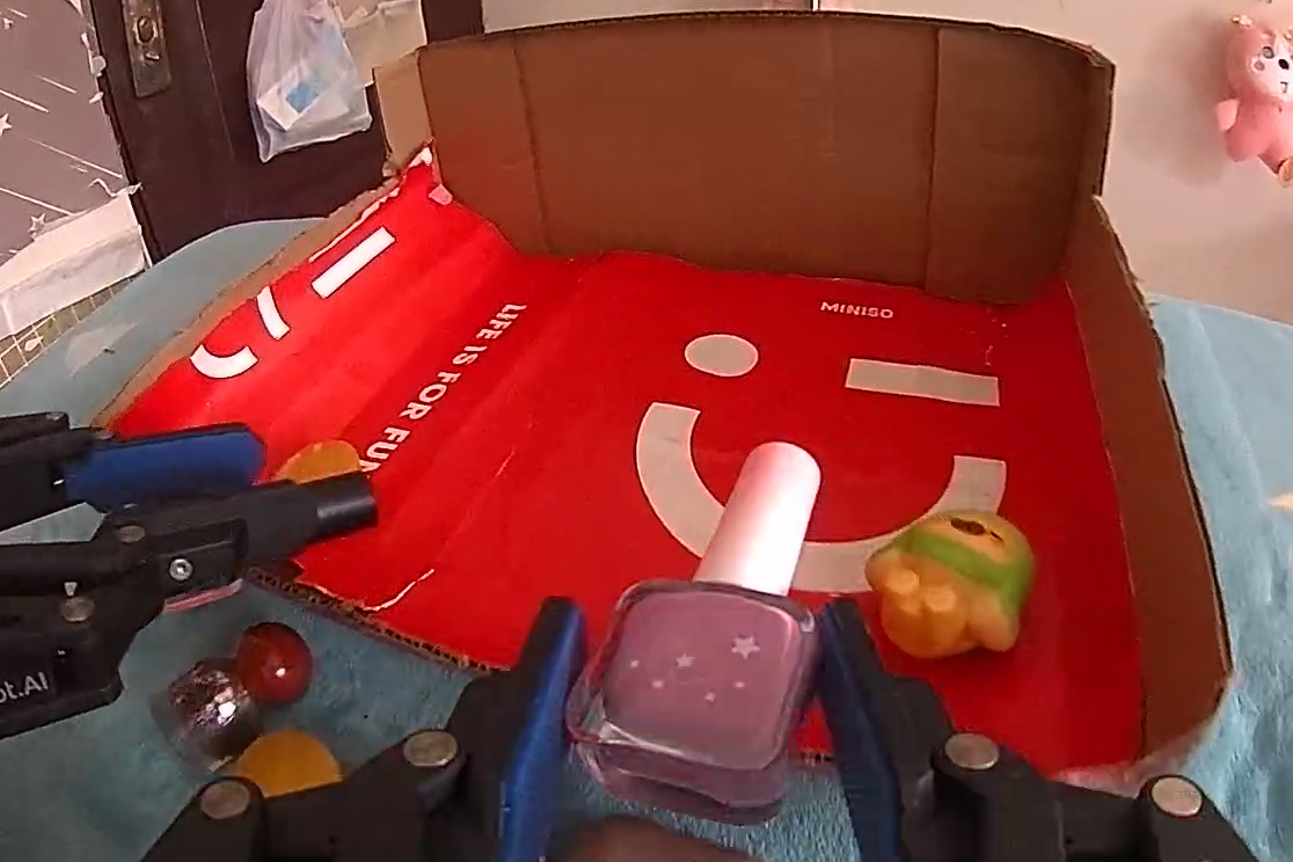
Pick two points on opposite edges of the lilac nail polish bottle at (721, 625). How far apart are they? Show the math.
Real span ≈ 3.3 cm
Opposite edges: (621, 599), (815, 650)
Span in the image = √((815 - 621)² + (650 - 599)²) = 201 px
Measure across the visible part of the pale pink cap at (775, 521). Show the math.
Real span ≈ 1.7 cm
Opposite edges: (725, 505), (807, 532)
Span in the image = √((807 - 725)² + (532 - 505)²) = 86 px
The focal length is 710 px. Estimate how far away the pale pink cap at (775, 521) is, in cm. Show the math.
Distance from the camera = focal length × real span / span in the image = 710 × 1.7 / 86 = 14.0 cm
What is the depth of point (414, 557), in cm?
22.3
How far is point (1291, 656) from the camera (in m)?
0.165
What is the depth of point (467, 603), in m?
0.208
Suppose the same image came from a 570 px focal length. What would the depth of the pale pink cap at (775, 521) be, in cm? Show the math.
Distance from the camera = focal length × real span / span in the image = 570 × 1.7 / 86 = 11.3 cm
